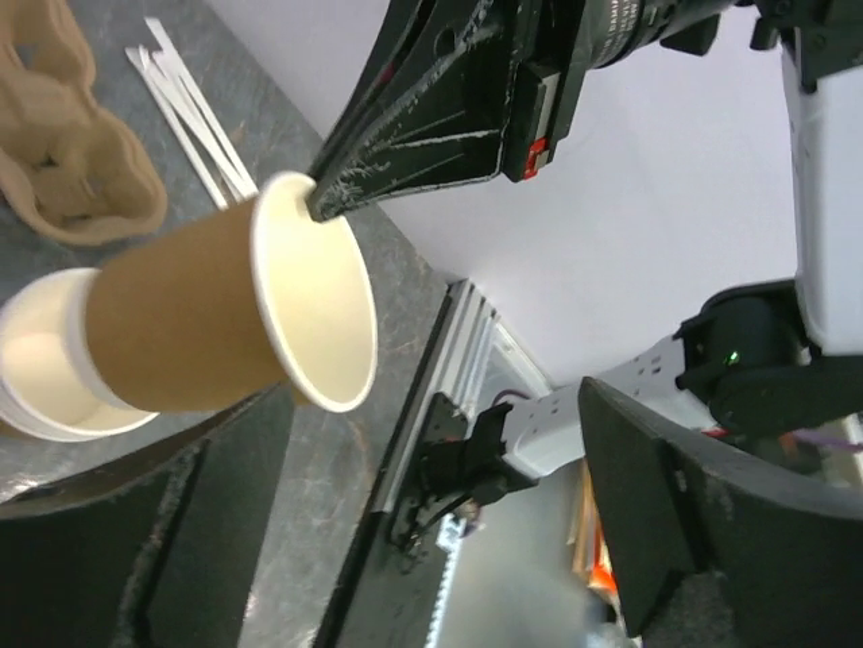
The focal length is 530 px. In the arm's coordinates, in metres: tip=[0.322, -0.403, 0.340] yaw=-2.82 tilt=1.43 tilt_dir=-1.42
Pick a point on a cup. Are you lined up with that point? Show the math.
Cup: at (250, 297)
Going straight down, the gripper lands at: (57, 506)
Gap right in the image ≈ -0.041 m (as if seen from straight overhead; perspective puts the point's pixel right of the landing spot)
Gap up in the image ≈ 0.026 m
Image right, in the arm's axes = (cos(yaw), sin(yaw)) = (cos(-2.82), sin(-2.82)) = (-0.949, -0.316)
Image up, in the arm's axes = (-sin(yaw), cos(yaw)) = (0.316, -0.949)
Move = gap right · image right + gap up · image up = -0.041 · (-0.949, -0.316) + 0.026 · (0.316, -0.949) = (0.047, -0.012) m
New position = tip + move = (0.322, -0.403) + (0.047, -0.012) = (0.369, -0.415) m
Distance to move = √(0.047² + (-0.012)²) = 0.049 m
Lined up (within 0.02 m)? 0.049 ≥ 0.02, so no
